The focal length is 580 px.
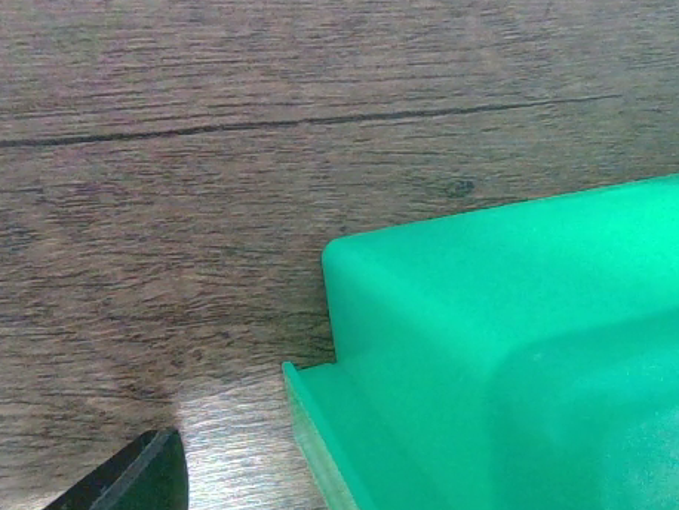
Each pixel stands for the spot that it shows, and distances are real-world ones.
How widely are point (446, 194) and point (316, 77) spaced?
3.1 centimetres

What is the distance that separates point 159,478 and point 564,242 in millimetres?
67

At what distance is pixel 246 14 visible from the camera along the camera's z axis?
90 millimetres

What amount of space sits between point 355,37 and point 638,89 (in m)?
0.06

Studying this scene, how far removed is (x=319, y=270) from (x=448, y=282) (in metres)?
0.03

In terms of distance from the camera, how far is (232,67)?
9.1 centimetres

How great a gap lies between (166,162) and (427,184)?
4.5 centimetres

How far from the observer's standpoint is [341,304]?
0.308 ft

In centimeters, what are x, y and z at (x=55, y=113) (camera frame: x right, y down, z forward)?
(-4.2, -2.1, 8.5)

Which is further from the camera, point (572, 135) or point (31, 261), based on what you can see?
point (572, 135)

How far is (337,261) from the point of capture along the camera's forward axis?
0.306 feet

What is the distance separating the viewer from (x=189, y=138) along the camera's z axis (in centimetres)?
9.1

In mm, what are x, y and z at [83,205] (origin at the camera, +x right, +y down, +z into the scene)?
(-39, -8, 89)

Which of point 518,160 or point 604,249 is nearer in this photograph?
point 604,249

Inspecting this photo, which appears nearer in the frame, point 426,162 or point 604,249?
point 604,249

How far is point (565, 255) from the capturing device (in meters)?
0.08

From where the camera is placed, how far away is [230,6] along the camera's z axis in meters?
0.09

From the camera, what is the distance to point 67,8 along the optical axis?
83 millimetres

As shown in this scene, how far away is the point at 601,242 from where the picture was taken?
0.08 m

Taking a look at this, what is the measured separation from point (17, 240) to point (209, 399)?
4.0 centimetres

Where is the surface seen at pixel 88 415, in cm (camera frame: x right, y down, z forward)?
(-4.1, 2.6, 9.5)
